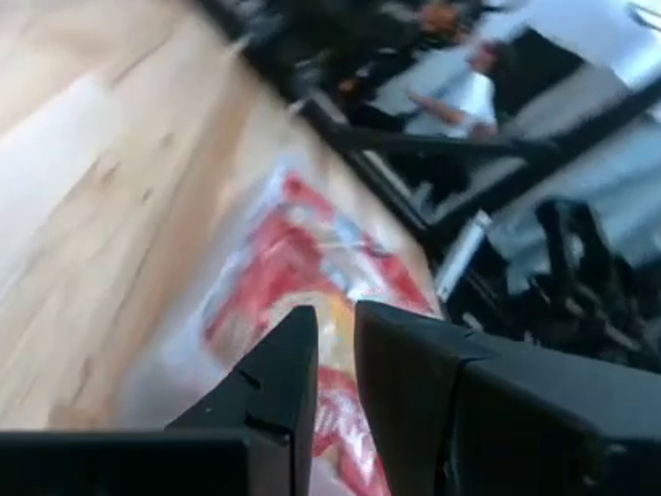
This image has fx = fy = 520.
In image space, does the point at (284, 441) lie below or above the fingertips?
Below.
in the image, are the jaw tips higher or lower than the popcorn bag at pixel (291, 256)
Lower.
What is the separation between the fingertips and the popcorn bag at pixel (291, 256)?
About 19.6cm.
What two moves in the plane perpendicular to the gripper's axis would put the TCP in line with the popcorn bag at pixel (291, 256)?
Left 0.7cm, then down 5.9cm.
